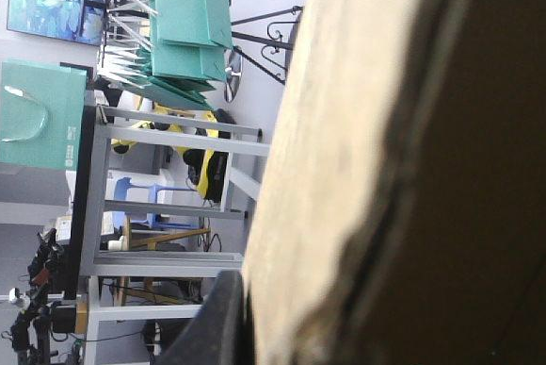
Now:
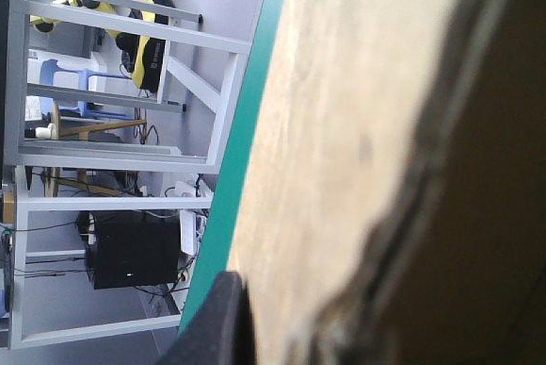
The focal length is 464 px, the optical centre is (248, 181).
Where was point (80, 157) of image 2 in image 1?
[148, 266]
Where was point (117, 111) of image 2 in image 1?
[182, 222]
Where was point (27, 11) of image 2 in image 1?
[109, 135]
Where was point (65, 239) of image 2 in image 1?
[131, 350]
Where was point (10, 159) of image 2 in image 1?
[86, 270]
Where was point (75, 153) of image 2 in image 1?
[144, 262]
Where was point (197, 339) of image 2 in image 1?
on the gripper
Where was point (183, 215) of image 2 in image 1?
hidden
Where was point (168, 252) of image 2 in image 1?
hidden
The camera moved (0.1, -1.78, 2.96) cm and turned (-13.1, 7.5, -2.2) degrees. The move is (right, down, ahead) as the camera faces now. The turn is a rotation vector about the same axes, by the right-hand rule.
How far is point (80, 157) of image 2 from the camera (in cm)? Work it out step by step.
In image 1: (148, 266)
Lens distortion: small
Corrected for the turn = (148, 266) rotated by (13.1, -7.5, 2.2) degrees = (83, 155)
Disparity in x = 83 - 80 = 3 px, too small to triangulate
Depth ≈ 225.6 cm
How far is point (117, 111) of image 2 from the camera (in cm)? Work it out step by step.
In image 1: (182, 222)
Lens distortion: small
Corrected for the turn = (182, 222) rotated by (13.1, -7.5, 2.2) degrees = (118, 111)
Disparity in x = 118 - 117 = 1 px, too small to triangulate
Depth ≈ 493.7 cm
